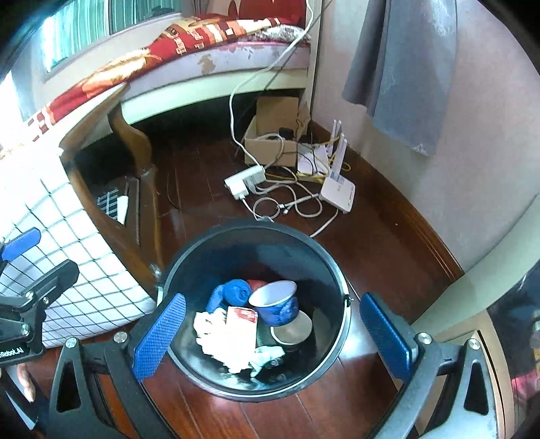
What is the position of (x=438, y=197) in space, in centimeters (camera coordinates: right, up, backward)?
(50.0, 10.7, -46.8)

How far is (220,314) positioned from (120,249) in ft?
0.669

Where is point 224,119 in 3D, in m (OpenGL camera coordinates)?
(-0.252, 0.609, -0.979)

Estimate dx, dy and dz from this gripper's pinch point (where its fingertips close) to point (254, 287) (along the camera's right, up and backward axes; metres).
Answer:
(-0.035, -0.068, -0.260)

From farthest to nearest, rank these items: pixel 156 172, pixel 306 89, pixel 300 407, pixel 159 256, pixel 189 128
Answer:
1. pixel 189 128
2. pixel 306 89
3. pixel 156 172
4. pixel 159 256
5. pixel 300 407

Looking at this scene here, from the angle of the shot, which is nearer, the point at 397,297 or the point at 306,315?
the point at 306,315

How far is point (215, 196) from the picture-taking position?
686 mm

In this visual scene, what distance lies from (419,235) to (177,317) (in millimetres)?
721

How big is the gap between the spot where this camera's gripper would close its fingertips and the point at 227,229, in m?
0.187

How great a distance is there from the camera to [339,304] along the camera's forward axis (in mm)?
242

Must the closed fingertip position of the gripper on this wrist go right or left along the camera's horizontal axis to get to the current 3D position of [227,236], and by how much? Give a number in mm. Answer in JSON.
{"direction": "left", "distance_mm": 68}

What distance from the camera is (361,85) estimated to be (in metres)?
0.406

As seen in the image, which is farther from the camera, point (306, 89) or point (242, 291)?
point (306, 89)

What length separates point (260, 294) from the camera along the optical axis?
1.203ft

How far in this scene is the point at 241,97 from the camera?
2.623 feet

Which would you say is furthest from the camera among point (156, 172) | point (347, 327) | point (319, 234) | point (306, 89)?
point (306, 89)

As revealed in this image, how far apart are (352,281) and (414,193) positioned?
363 mm

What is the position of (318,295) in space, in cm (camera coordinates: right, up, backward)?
(7.5, -10.2, -32.1)

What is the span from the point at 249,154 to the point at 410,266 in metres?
0.654

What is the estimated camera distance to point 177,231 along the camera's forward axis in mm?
597

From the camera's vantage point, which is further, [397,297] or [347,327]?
[397,297]

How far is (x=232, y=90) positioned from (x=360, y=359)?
0.966m

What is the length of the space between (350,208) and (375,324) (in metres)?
0.601

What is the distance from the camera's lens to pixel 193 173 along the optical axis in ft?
2.521

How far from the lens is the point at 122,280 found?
25.5 centimetres

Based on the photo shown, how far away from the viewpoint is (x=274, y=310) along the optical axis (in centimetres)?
32.1

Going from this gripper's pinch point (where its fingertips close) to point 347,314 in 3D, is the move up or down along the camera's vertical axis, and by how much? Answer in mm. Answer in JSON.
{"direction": "down", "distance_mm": 60}
